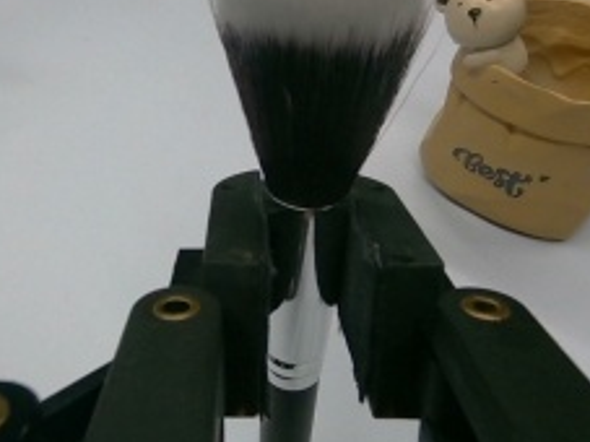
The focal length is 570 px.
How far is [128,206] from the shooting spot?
276 millimetres

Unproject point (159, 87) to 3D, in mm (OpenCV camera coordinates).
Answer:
(-84, -83, 342)

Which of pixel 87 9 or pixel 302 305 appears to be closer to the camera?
pixel 302 305

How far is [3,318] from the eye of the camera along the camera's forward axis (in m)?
0.235

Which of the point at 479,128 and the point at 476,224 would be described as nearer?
the point at 479,128

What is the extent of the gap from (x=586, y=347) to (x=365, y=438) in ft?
0.302

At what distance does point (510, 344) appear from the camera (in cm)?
6.5

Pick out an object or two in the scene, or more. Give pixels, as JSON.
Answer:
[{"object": "bristles", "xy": [320, 71]}]

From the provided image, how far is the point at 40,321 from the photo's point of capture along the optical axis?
0.234m

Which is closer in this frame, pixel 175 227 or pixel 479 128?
pixel 479 128

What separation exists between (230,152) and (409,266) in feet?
0.776

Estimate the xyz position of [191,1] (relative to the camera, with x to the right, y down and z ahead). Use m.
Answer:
(-0.079, -0.166, 0.412)

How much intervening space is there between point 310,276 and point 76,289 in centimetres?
18.4

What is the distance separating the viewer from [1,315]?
0.236 metres

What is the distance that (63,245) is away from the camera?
0.260 metres

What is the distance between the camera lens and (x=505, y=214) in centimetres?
25.1

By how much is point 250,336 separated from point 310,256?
1.9cm

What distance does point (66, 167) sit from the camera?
296mm
